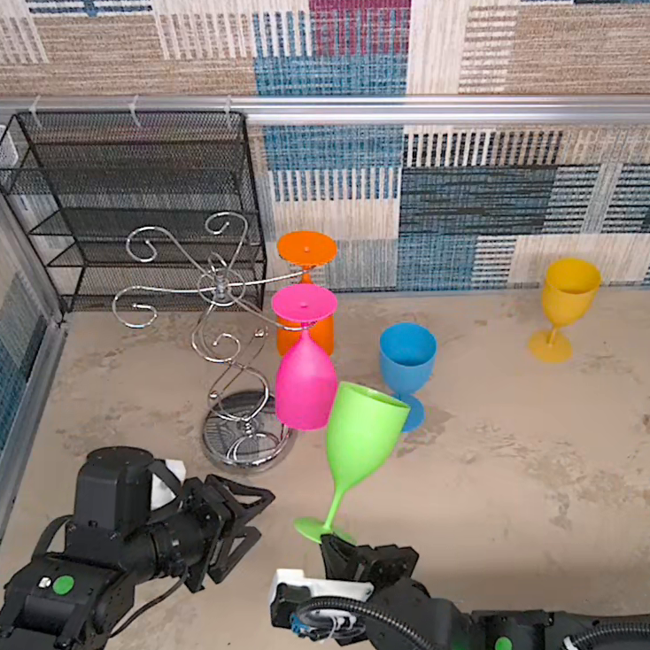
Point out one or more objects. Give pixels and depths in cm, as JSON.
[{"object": "yellow plastic wine glass", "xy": [568, 291], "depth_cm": 102.4}]
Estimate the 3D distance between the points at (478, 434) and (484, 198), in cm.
39.9
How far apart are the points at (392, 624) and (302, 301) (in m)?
0.401
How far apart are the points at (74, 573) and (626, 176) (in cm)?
100.6
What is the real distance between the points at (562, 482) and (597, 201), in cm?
49.0
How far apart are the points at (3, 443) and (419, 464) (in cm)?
67.1
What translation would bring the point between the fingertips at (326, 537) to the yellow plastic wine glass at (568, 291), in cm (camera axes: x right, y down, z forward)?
35.8, -29.7, 29.7
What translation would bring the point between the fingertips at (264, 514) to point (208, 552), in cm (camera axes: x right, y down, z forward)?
-4.2, 1.6, -9.4
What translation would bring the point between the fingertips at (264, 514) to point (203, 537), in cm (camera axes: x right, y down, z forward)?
-4.7, 0.1, -9.5
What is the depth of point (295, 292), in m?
0.799
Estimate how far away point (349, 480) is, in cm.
73.9
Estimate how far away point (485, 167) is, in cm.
109.3
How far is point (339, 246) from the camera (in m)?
1.207
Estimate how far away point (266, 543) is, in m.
0.934
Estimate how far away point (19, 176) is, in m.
0.934
